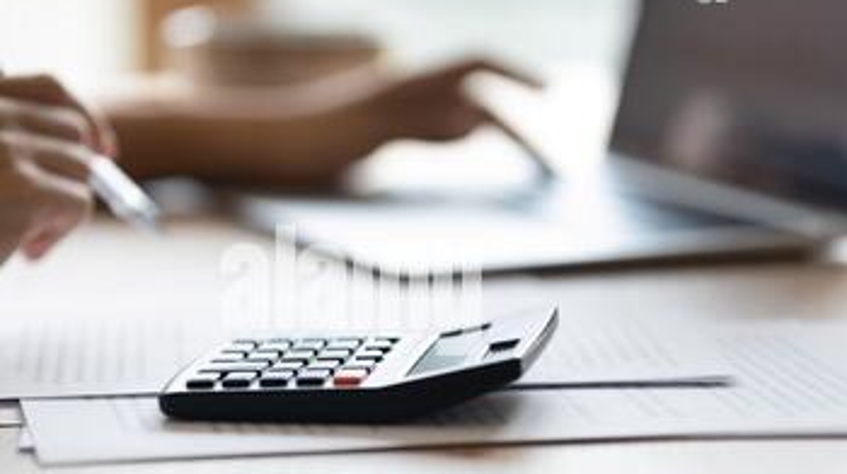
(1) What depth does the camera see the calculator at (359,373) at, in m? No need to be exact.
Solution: ~0.78 metres.
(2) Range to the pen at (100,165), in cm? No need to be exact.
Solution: ~103 centimetres.
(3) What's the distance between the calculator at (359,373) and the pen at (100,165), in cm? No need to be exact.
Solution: ~29 centimetres.
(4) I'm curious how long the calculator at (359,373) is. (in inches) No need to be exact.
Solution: ~5 inches.
